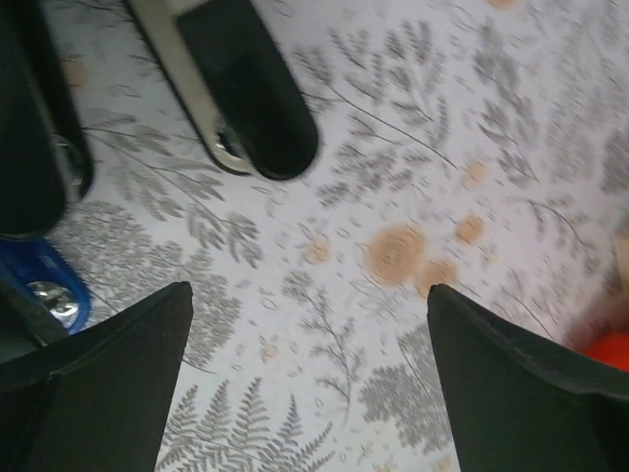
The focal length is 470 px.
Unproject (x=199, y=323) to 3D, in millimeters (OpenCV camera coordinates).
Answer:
(-62, 47, 248)

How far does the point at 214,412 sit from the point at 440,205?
0.183 m

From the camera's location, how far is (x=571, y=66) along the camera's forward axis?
0.913ft

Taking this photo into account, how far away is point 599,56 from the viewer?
0.284 metres

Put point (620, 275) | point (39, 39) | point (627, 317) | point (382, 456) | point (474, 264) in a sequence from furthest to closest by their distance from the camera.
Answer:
point (627, 317) > point (620, 275) > point (382, 456) > point (474, 264) > point (39, 39)

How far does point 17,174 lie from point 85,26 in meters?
0.080

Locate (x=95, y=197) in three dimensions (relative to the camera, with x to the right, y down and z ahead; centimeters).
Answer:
(-9.7, -1.7, 20.6)

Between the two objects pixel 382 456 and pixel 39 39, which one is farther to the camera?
pixel 382 456

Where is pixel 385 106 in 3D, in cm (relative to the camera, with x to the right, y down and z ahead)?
(3.7, -6.8, 24.2)

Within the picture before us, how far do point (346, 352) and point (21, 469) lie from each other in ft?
0.795

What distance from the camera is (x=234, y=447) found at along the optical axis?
290 millimetres

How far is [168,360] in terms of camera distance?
128 mm

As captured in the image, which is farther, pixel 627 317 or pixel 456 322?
pixel 627 317

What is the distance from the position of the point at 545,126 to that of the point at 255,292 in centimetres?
20.6

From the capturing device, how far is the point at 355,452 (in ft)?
1.097

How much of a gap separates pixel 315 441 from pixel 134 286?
0.169 metres

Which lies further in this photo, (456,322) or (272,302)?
(272,302)

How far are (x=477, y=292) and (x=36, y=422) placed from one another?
0.296 m

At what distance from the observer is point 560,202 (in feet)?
1.046

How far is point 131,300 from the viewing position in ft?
0.753

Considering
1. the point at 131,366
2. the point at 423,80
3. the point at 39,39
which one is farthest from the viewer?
the point at 423,80

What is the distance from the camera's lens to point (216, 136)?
0.212 m

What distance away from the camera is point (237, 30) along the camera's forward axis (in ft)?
0.474
